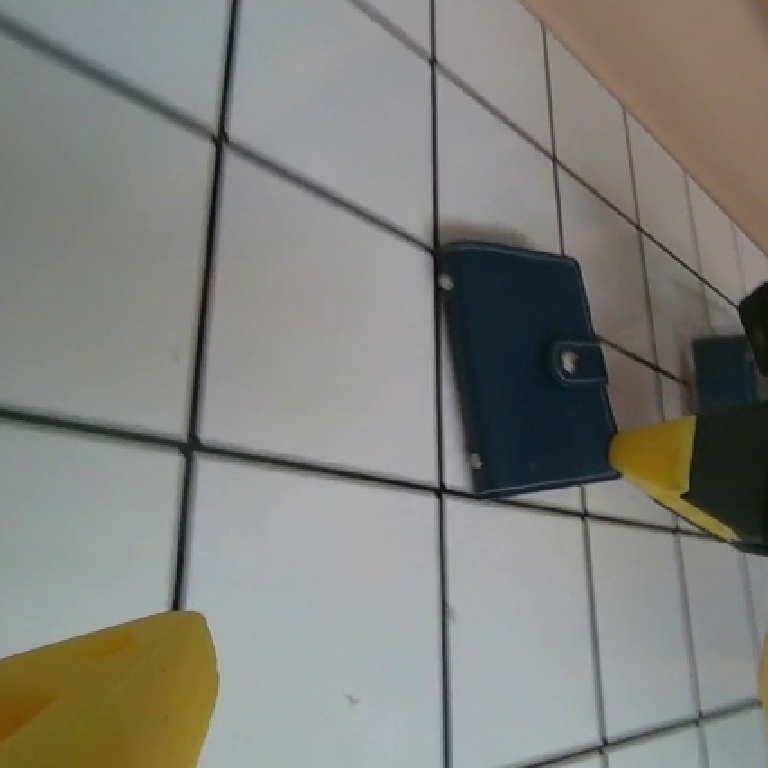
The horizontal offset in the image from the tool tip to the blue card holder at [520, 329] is 0.6 inches to the right.
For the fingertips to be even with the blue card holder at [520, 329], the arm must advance 8.4 inches.
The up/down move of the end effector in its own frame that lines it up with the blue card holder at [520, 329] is 1.6 inches down.
